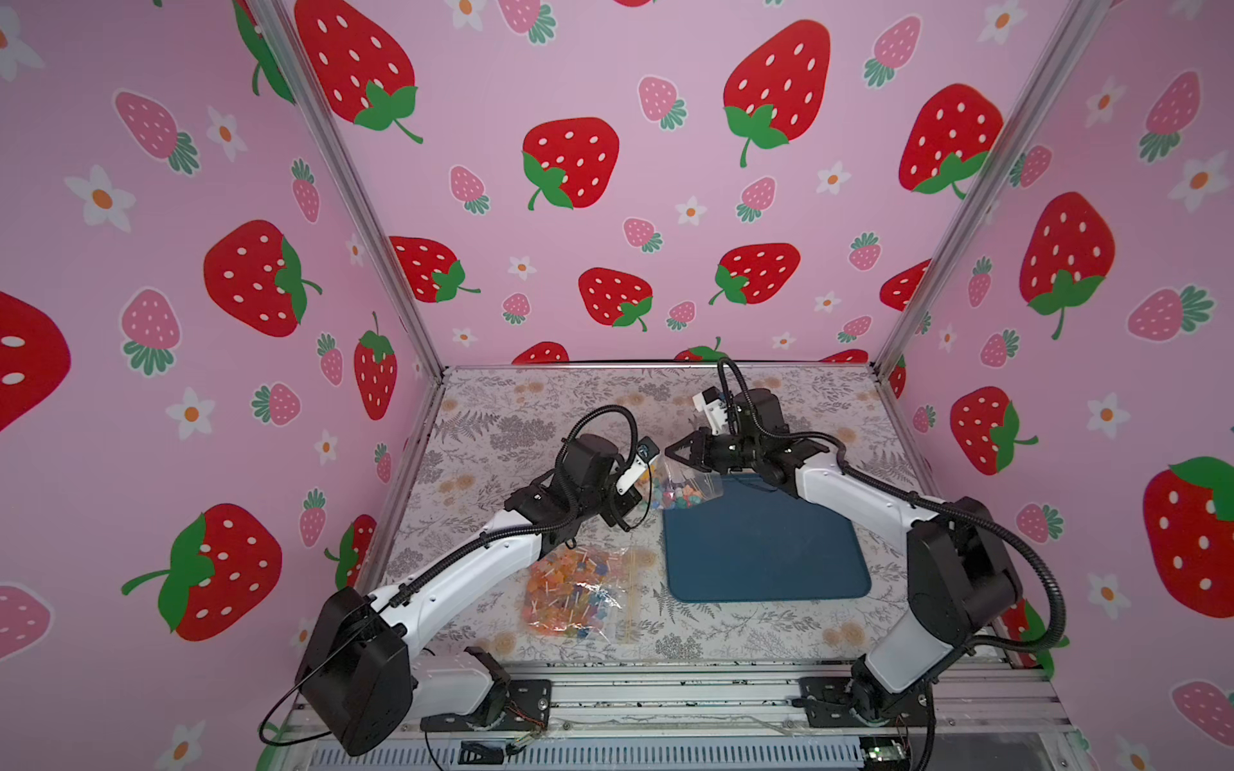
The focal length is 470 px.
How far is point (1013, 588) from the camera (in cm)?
48.0
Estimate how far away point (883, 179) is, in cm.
90.6
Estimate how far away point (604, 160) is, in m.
0.89
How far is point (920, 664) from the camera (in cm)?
56.8
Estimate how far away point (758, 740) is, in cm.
72.7
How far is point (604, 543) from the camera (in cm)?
93.6
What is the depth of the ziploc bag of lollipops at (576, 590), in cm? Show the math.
Opposite edges: (568, 634), (583, 546)
Actual span ≈ 15.5 cm
Span in the image = √((583 − 568)² + (634 − 546)²) = 89 px
Depth = focal length × actual span ÷ span in the image = 470 × 15.5 ÷ 89 = 81.9 cm
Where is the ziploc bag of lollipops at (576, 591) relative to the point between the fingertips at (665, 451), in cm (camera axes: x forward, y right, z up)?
0.5, -16.3, -25.7
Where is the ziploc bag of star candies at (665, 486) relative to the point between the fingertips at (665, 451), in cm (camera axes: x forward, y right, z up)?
7.9, 0.5, -7.7
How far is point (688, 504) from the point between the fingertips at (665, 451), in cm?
12.5
